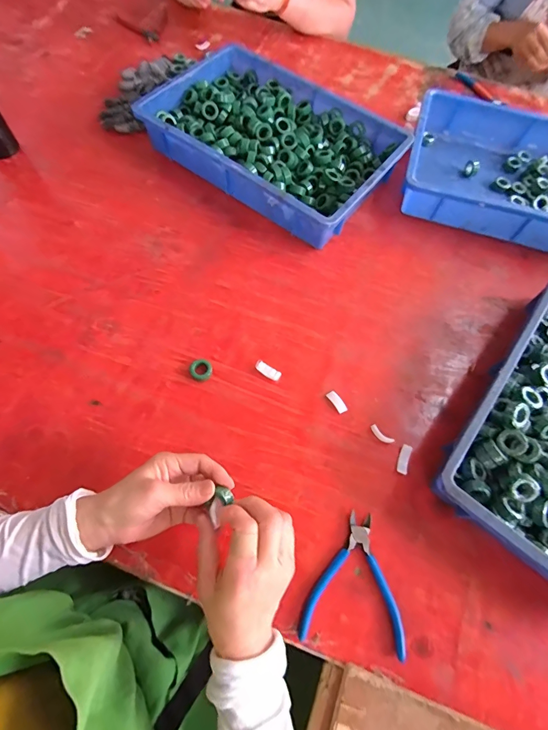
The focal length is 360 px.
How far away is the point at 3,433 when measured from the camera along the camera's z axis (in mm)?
480

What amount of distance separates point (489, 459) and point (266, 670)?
0.335m

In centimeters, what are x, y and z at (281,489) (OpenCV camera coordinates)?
(1.0, 16.0, 46.4)

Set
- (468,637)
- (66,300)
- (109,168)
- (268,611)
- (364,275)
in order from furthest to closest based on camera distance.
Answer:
(109,168), (364,275), (66,300), (468,637), (268,611)

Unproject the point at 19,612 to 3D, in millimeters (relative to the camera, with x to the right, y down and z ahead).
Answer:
(-220, 214, 313)

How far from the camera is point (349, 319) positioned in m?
0.582

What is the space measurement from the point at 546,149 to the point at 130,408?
3.063 feet

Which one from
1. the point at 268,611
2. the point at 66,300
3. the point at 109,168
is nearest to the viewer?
the point at 268,611

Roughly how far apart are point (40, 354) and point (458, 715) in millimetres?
668

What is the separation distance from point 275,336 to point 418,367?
223 mm

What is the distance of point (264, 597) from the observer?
311 millimetres

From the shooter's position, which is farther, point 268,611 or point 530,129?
point 530,129

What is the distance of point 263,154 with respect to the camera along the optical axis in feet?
2.110

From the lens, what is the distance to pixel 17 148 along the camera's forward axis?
696mm

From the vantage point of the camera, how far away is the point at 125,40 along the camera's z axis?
2.895 feet

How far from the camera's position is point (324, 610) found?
417mm

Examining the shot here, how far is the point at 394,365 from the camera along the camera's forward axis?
55.2 centimetres

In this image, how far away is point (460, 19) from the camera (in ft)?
3.195

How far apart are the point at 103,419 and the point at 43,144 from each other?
0.593m

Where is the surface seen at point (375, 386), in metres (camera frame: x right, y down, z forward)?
(0.150, 0.031, 0.536)

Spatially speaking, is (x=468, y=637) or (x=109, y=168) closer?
(x=468, y=637)

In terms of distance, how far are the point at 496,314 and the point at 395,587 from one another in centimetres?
44.9
